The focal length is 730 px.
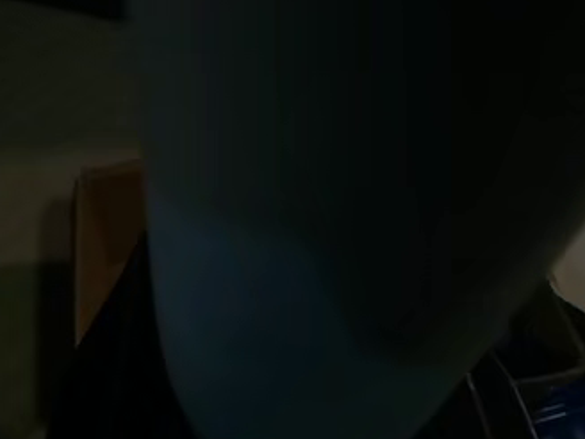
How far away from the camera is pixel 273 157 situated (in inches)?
2.02

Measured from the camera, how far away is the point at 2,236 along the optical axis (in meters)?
0.924

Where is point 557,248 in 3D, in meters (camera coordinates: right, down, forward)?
(0.021, 0.002, 0.060)

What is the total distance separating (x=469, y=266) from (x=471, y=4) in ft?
0.070

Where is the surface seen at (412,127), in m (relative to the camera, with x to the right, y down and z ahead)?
(0.008, -0.006, 0.048)

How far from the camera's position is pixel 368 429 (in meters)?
0.067

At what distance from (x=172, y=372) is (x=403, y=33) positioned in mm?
40

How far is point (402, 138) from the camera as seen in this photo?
1.91 inches

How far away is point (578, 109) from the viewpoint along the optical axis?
4.7 centimetres

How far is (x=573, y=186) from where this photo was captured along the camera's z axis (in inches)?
2.07

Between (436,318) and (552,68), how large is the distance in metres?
0.023

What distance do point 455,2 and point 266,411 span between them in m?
0.038

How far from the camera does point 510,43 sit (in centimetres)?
4.5

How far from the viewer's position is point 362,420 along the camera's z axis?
0.066 m

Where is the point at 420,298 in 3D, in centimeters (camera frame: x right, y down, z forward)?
(1.0, 0.6, 5.8)

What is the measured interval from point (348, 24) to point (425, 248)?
0.018 m

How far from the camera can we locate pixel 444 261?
5.6 centimetres
